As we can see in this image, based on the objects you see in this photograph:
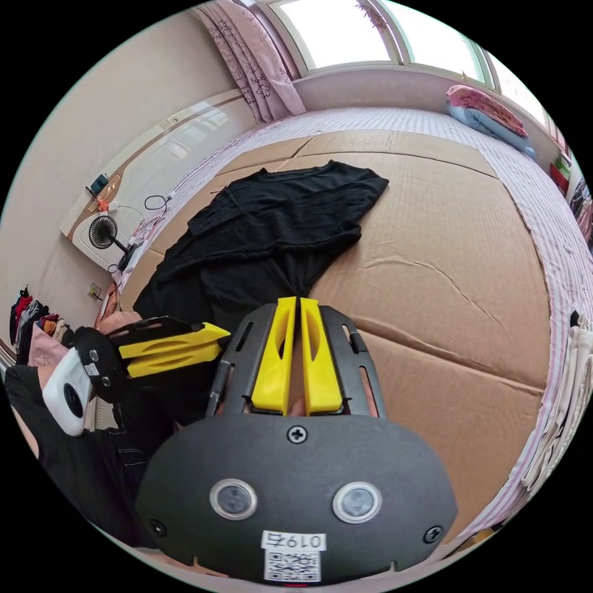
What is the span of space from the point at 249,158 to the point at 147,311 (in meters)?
1.028

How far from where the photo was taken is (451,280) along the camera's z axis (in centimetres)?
20.5

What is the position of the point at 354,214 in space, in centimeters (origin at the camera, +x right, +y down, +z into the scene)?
(11.9, -17.5, 30.9)

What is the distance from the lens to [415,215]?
0.279 m

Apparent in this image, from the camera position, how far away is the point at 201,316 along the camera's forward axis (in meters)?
0.350

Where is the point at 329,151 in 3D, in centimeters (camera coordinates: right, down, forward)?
(14.4, -62.0, 54.8)

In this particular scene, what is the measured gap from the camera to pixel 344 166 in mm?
425

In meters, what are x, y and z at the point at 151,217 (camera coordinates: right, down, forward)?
(-1.207, -0.716, 1.059)

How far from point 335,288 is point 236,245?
26.2cm

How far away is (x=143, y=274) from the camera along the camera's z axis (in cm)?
61.7

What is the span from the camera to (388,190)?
335 mm

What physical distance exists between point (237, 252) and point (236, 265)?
31 millimetres

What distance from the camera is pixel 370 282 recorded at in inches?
10.04

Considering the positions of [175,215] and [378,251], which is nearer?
[378,251]

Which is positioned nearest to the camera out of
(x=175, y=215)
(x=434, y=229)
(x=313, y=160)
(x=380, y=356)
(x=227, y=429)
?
(x=227, y=429)

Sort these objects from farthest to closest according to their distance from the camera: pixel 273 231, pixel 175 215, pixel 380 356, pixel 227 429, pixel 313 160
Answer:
1. pixel 175 215
2. pixel 313 160
3. pixel 273 231
4. pixel 380 356
5. pixel 227 429

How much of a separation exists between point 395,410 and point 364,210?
1.152 feet

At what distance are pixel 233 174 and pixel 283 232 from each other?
2.549ft

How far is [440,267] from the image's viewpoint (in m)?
0.220

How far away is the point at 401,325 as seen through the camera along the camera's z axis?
0.211 meters

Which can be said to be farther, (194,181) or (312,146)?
(194,181)

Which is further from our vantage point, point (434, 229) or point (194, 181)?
point (194, 181)

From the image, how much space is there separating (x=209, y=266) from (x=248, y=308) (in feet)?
0.628
